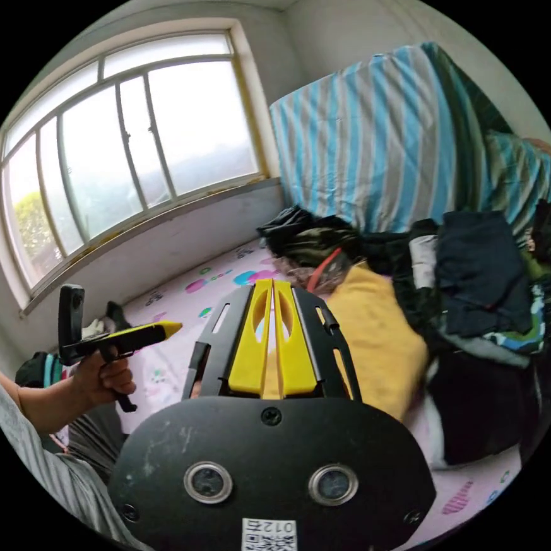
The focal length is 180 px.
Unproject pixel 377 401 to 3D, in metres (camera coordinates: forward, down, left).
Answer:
(0.309, 0.287, -0.236)

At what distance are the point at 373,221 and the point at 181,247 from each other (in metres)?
1.389

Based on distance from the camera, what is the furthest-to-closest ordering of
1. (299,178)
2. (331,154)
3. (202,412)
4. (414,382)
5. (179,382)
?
(299,178)
(331,154)
(179,382)
(414,382)
(202,412)

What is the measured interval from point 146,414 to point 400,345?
83.0cm

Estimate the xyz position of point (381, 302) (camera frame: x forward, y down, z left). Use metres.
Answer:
(0.561, 0.094, -0.375)

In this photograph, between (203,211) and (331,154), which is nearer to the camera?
(331,154)

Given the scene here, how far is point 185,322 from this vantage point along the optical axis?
79.4cm

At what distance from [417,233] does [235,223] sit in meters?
1.342

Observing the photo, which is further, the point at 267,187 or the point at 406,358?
the point at 267,187

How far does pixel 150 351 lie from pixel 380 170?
4.781 ft

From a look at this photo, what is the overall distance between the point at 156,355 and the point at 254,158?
1756mm

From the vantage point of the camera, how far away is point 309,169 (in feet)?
3.816

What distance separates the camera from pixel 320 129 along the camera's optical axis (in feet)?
2.963

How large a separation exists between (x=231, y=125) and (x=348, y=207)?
130.4 centimetres

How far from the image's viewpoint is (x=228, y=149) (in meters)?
1.361

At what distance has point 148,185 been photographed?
1121 mm

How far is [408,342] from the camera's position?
0.391 m

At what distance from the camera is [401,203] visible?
2.493 ft

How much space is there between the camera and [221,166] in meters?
1.398

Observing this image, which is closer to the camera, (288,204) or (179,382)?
(179,382)

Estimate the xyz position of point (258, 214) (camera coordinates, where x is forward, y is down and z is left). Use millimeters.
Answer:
(1600, -564, 158)

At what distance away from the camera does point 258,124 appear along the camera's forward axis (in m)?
1.311

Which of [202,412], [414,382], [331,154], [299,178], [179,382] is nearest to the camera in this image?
[202,412]
